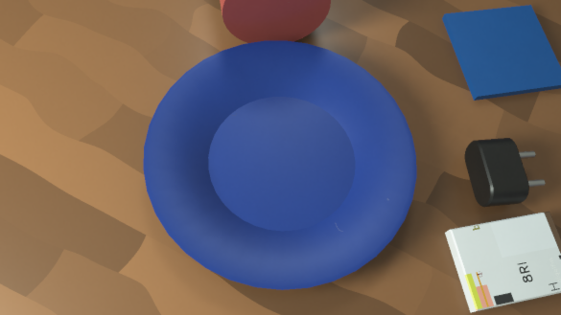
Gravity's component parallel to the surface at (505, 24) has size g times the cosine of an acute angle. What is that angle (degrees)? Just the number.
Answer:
90
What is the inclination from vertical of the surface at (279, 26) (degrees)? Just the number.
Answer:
0
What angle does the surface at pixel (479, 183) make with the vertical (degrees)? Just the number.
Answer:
0
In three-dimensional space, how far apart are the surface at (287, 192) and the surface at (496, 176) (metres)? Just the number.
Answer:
0.121
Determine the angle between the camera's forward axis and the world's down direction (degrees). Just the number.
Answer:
25
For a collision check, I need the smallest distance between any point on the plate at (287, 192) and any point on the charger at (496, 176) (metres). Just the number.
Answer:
0.037
